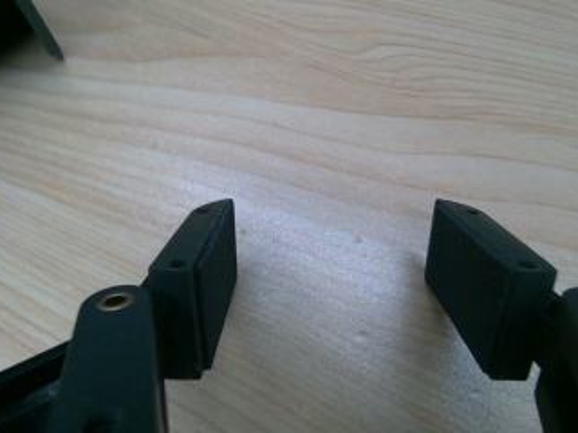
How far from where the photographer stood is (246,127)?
0.135 metres

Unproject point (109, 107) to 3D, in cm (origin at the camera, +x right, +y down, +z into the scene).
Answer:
(-6.4, -3.9, 14.1)

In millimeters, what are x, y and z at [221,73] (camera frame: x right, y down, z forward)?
(-25, -54, 149)

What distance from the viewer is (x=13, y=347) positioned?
0.333 feet

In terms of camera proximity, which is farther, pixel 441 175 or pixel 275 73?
pixel 275 73

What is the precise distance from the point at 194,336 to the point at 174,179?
68mm

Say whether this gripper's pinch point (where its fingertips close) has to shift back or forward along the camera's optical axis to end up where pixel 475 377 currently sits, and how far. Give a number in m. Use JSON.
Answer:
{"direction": "back", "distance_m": 0.018}

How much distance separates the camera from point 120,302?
0.066 metres

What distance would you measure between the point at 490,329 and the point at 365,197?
0.190 feet

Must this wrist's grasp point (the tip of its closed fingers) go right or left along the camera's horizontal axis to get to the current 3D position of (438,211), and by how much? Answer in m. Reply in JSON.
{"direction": "right", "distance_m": 0.022}

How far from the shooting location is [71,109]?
14.2 centimetres

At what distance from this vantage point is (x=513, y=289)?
6.5cm

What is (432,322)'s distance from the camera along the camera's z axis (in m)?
0.101

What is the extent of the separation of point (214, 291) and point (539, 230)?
96 mm

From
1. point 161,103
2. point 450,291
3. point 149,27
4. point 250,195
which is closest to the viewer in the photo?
point 450,291

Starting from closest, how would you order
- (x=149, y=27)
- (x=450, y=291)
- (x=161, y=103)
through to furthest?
(x=450, y=291) < (x=161, y=103) < (x=149, y=27)

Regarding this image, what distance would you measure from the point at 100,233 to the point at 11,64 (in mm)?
91

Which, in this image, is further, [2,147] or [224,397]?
[2,147]

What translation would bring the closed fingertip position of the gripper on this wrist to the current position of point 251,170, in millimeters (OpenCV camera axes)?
(-24, -21, 14)

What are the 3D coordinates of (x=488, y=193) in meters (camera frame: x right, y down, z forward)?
(0.062, -0.007, 0.119)

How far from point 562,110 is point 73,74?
180mm

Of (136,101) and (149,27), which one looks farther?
(149,27)

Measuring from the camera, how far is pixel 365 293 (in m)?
0.105

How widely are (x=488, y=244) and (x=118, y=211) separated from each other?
10.1cm

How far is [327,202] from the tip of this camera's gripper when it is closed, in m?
0.013

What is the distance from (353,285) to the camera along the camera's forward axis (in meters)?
0.107

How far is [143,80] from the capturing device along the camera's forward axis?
14.8 cm
